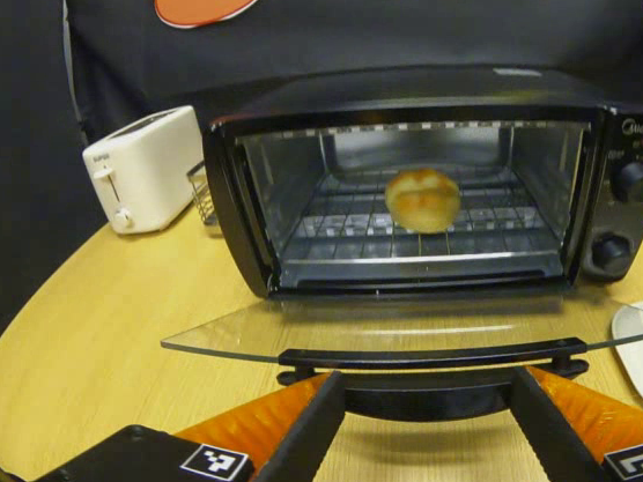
- Depth estimate for the bun near column 422, row 200, please. Tell me briefly.
- From the viewpoint of this photo, the bun near column 422, row 200 is 30.6cm away.
- Am I right that the spot at pixel column 415, row 266 is closer to the camera than the spot at pixel column 214, row 71, or not?
- yep
- What depth would a depth sensor at the camera report for the spot at pixel column 303, row 446? Tell me briefly.
- The camera is separated from the spot at pixel column 303, row 446 by 10.2cm.
